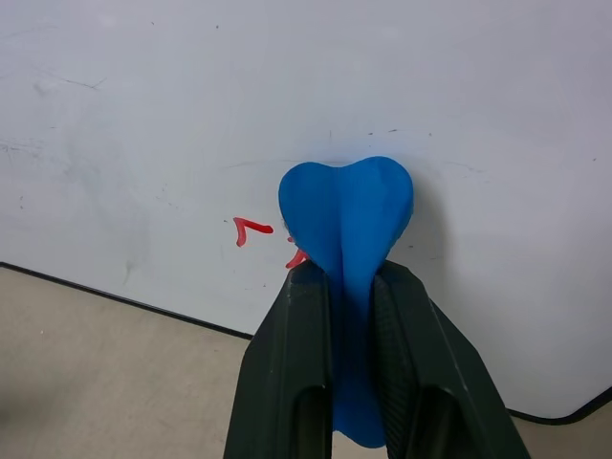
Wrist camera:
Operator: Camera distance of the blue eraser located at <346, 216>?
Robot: 3.6 in
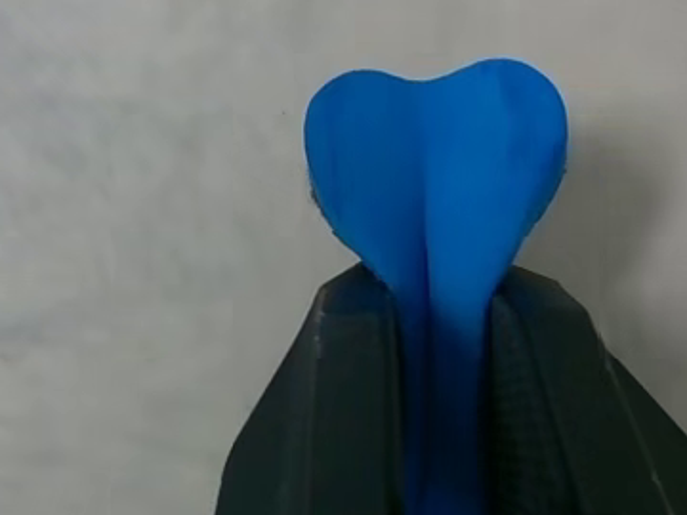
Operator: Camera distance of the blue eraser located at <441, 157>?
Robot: 3.7 in
